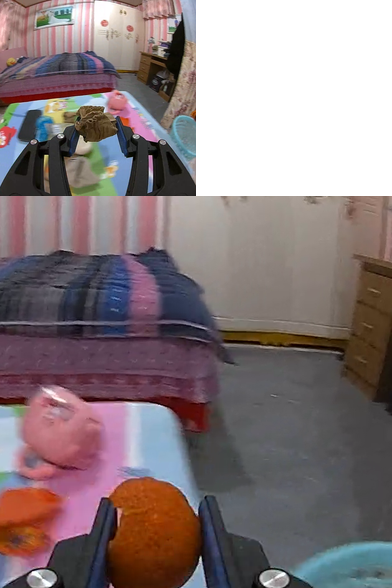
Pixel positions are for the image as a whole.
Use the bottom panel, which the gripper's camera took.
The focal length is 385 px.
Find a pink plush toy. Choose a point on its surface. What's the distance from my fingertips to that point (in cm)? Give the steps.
Where the fingertips would meet: at (158, 512), depth ≈ 12.9 cm
Pink plush toy: at (64, 434), depth ≈ 38.5 cm
Ahead = object depth - fingertip depth = 38.5 - 12.9 = 25.6 cm
Right of the fingertips ≈ -9.4 cm
Down from the fingertips ≈ -0.8 cm
Distance = √(ahead² + right² + down²) = √(25.6² + (-9.4)² + (-0.8)²) = 27.3 cm
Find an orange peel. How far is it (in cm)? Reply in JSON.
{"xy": [152, 548], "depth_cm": 10.7}
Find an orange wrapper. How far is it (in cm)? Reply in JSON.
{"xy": [20, 521], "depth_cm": 30.3}
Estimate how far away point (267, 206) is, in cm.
220.4
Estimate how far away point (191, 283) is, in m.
1.52
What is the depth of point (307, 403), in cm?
176.1
